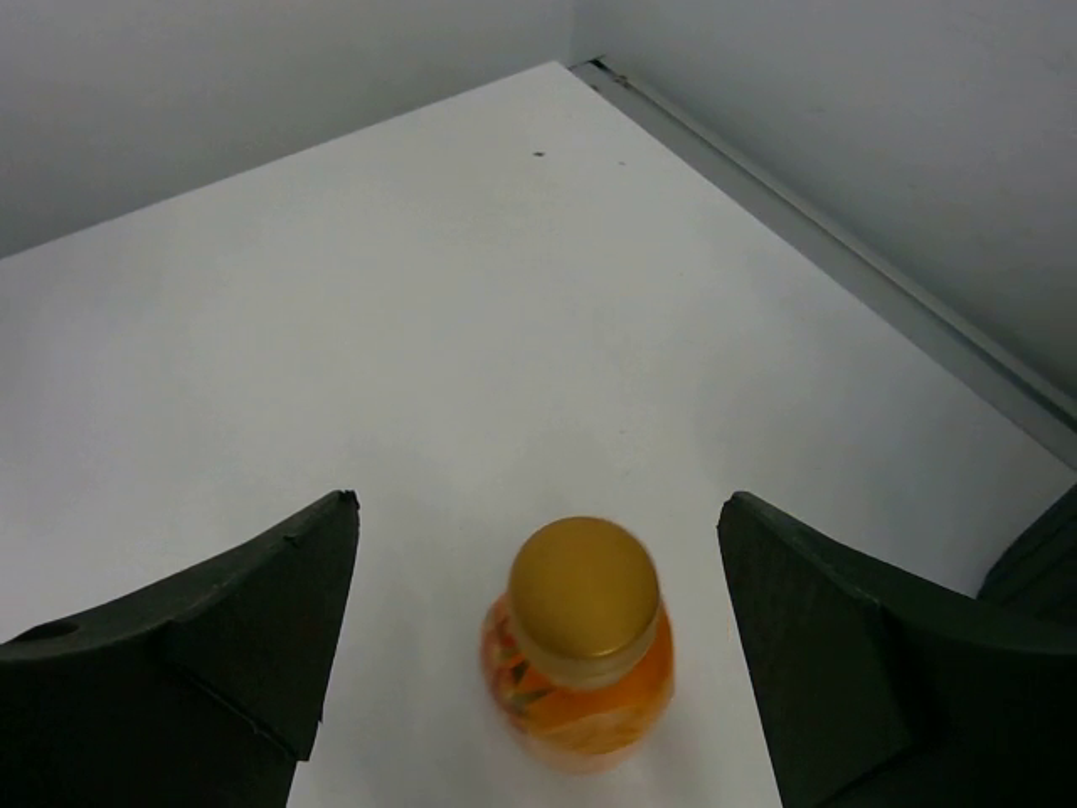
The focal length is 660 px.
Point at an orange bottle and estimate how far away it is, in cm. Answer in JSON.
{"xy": [578, 638], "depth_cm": 16.0}
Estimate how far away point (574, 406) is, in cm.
33.8
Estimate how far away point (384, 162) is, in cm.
45.9
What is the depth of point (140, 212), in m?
0.430
